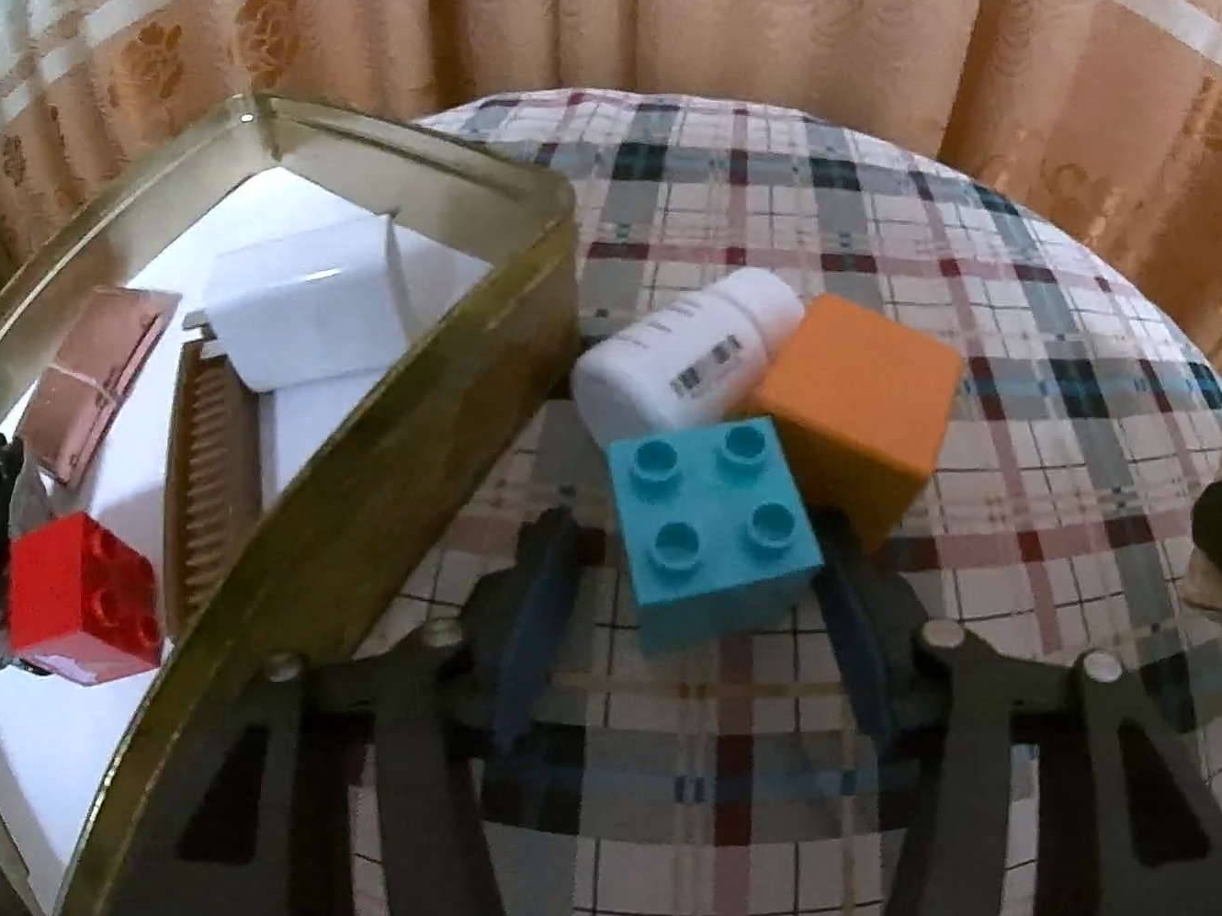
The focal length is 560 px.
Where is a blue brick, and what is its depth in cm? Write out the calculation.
Location: (711, 516)
Opposite edges: (626, 549), (807, 517)
Apparent span = sqrt((807 - 626)^2 + (549 - 517)^2) = 184 px
Real span ≈ 3.0 cm
Distance from the camera = focal length * real span / apparent span = 560 * 3.0 / 184 = 9.1 cm
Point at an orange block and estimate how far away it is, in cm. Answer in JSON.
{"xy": [859, 391], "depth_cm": 11.0}
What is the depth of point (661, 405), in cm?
11.0
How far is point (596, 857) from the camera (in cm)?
8.0
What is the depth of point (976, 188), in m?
0.230
